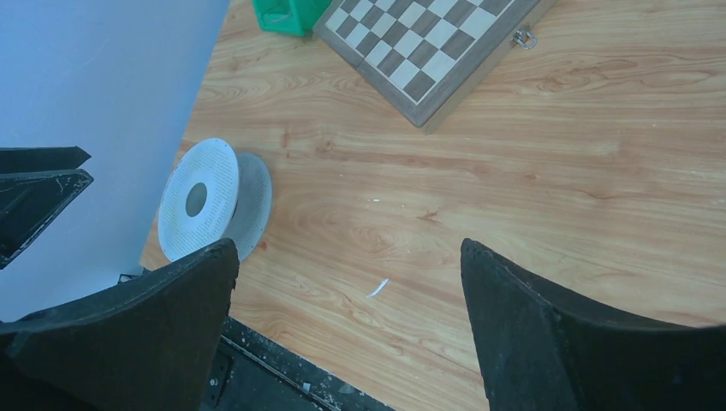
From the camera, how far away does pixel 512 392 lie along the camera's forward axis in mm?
95

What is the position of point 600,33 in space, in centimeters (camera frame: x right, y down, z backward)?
(23.6, -16.6, -35.6)

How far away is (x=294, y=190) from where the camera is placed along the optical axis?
53.8 cm

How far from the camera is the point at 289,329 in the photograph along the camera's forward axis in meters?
0.48

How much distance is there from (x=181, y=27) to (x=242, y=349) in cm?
66.3

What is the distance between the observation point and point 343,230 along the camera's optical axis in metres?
0.47

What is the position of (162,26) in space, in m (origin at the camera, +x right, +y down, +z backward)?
(-0.401, -0.361, -0.741)

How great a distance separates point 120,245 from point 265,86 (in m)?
0.45

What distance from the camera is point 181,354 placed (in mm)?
103

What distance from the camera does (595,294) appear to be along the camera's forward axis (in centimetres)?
30.5

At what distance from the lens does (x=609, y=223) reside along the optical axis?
312 mm

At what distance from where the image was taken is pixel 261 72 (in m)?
0.67

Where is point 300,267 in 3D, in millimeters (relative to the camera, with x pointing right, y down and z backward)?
(-78, 86, -494)

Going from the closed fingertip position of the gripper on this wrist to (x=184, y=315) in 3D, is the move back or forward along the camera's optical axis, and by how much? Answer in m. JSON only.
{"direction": "back", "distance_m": 0.044}

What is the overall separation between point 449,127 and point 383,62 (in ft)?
0.42

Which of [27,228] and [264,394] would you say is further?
[264,394]

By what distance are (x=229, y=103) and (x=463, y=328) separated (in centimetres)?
58.4

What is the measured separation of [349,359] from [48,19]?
72.5 cm

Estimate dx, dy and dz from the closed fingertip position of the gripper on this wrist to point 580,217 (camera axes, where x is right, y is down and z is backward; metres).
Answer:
(0.203, -0.005, -0.176)

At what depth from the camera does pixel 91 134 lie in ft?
2.21

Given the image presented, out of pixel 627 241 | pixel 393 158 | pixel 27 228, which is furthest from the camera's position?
pixel 393 158

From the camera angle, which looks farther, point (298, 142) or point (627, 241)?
point (298, 142)

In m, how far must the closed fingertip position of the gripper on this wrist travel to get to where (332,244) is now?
0.33

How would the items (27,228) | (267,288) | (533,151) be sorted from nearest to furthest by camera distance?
(27,228), (533,151), (267,288)

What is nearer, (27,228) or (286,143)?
(27,228)

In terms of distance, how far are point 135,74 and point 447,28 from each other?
61.7 centimetres

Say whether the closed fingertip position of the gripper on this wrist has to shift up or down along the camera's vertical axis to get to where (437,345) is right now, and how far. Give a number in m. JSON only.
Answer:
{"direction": "down", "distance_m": 0.124}
